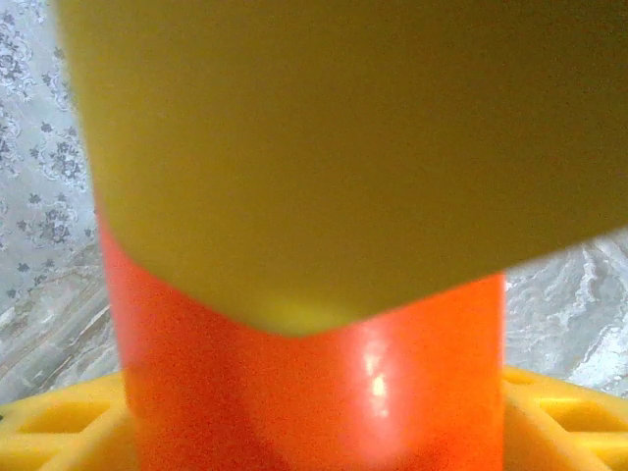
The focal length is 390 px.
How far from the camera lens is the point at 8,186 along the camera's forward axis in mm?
435

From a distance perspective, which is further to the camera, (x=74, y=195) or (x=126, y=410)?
(x=74, y=195)

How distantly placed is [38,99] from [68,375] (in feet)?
1.025

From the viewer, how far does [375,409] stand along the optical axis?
0.151 feet

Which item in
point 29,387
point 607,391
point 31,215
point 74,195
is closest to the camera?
point 607,391

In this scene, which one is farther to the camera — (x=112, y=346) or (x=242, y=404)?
(x=112, y=346)

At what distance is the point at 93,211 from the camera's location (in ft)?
1.770

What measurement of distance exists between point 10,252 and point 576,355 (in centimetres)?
62.6

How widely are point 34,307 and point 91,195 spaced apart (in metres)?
0.164

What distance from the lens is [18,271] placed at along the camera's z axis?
1.528 ft

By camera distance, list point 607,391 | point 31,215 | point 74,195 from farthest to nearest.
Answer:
point 74,195, point 31,215, point 607,391

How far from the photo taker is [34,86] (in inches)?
17.13

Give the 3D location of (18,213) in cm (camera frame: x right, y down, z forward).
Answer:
(-35.6, -2.7, 45.0)

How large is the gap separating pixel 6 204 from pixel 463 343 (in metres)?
0.544

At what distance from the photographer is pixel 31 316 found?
43.7 cm

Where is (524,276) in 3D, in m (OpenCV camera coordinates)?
(0.233, 0.046, 0.434)

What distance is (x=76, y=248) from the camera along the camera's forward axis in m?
0.520

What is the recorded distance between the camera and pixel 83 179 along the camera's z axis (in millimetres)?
515

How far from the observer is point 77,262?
494 mm

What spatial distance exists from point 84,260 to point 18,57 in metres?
0.241

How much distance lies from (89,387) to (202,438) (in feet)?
0.119

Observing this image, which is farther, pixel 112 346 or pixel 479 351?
pixel 112 346

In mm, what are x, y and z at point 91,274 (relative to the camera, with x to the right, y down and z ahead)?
(-284, 48, 478)
